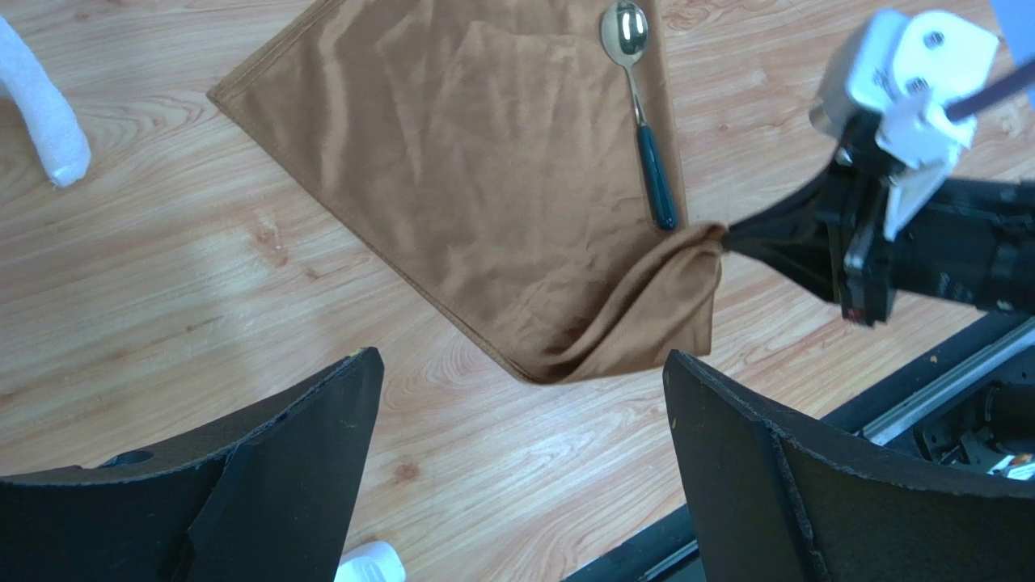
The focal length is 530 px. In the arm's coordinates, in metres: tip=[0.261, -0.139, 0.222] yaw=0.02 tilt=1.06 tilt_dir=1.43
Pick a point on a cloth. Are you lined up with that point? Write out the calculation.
Cloth: at (437, 110)
Where the gripper would land, going straight down: (434, 372)
Offset right in the picture ≈ -0.006 m
Offset up in the picture ≈ 0.185 m
Picture right, in the arm's axes = (cos(yaw), sin(yaw)) = (cos(0.02), sin(0.02)) = (1.000, 0.020)
Picture up, in the arm's axes = (-sin(yaw), cos(yaw)) = (-0.020, 1.000)
Move = offset right × picture right + offset up × picture up = -0.006 × (1.000, 0.020) + 0.185 × (-0.020, 1.000) = (-0.010, 0.185) m
New position = tip + move = (0.261, -0.139) + (-0.010, 0.185) = (0.251, 0.046) m
Distance to move = √((-0.010)² + 0.185²) = 0.185 m
Lined up (within 0.02 m)? 0.185 ≥ 0.02, so no
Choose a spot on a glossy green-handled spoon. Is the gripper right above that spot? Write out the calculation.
Glossy green-handled spoon: at (623, 25)
Where the gripper would land, going straight down: (434, 372)
Offset right in the picture ≈ 0.140 m
Offset up in the picture ≈ 0.281 m
Picture right, in the arm's axes = (cos(yaw), sin(yaw)) = (cos(0.02), sin(0.02)) = (1.000, 0.020)
Picture up, in the arm's axes = (-sin(yaw), cos(yaw)) = (-0.020, 1.000)
Move = offset right × picture right + offset up × picture up = 0.140 × (1.000, 0.020) + 0.281 × (-0.020, 1.000) = (0.134, 0.284) m
New position = tip + move = (0.261, -0.139) + (0.134, 0.284) = (0.395, 0.145) m
Distance to move = √(0.134² + 0.284²) = 0.314 m
Lined up (within 0.02 m)? 0.314 ≥ 0.02, so no
